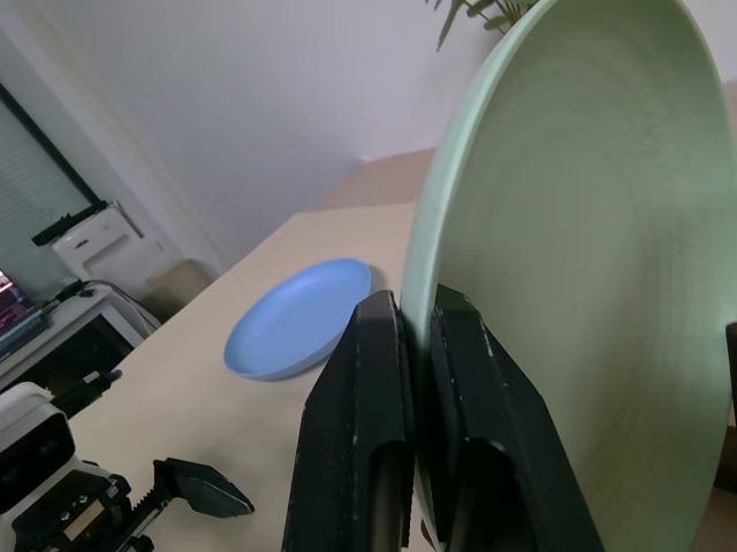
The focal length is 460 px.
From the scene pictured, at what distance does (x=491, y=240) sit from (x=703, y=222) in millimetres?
112

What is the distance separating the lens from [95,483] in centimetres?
24.2

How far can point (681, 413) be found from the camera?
0.559 ft

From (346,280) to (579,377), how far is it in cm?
39.1

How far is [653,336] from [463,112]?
146mm

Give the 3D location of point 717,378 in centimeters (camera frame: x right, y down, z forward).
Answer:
(13.6, 3.9, 17.3)

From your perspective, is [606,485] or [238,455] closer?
[606,485]

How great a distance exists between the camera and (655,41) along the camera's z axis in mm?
137

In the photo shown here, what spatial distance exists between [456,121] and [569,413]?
0.118 meters

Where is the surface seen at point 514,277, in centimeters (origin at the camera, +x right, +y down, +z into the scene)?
(4.3, 0.0, 12.9)

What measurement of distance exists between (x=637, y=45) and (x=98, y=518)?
12.24 inches

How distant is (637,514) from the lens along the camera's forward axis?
153 mm

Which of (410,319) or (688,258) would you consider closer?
(410,319)

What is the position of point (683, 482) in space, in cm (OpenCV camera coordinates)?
(11.3, 7.3, 15.9)

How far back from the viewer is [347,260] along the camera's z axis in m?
0.545

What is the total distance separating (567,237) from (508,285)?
37mm

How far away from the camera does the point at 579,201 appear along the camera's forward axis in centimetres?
15.1

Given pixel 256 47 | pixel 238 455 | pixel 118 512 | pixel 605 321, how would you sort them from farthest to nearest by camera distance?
pixel 256 47 → pixel 238 455 → pixel 118 512 → pixel 605 321

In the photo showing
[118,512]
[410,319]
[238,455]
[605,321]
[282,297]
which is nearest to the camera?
[410,319]

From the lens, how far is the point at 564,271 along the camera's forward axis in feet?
0.489

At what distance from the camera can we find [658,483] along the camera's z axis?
0.159m

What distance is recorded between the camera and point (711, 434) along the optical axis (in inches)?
6.53
